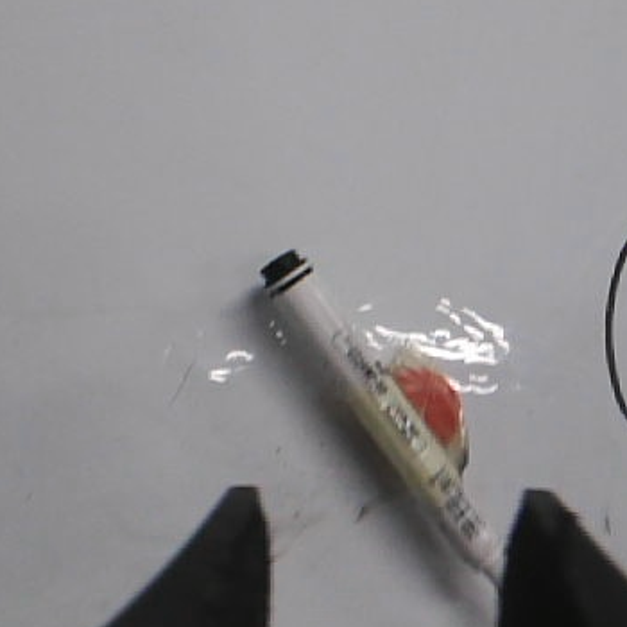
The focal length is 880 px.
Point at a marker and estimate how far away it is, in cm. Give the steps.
Pixel: (398, 429)
Endpoints: (369, 434), (411, 403)
Span in the image = sqrt((411 - 369)^2 + (434 - 403)^2) = 52 px
Actual span: about 1.5 cm
Depth = focal length * actual span / span in the image = 880 * 1.5 / 52 = 25.4 cm
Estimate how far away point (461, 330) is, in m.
0.288
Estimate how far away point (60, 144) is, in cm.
24.9
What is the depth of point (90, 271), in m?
0.254
